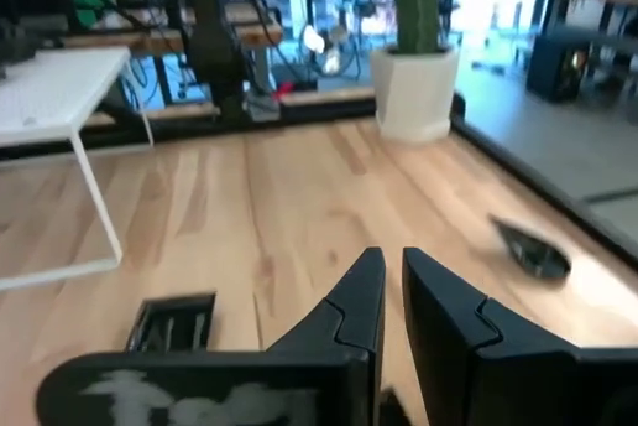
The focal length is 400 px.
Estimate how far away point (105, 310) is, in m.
0.355
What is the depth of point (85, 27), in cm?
161.5
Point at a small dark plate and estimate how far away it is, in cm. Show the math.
Pixel: (171, 328)
Edge pixels: (135, 322), (210, 322)
Size in the image = 210 − 135 = 75 px
True size ≈ 6.4 cm
Distance from the camera = focal length × true size / size in the image = 400 × 6.4 / 75 = 34.1 cm
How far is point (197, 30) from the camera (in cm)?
59.9
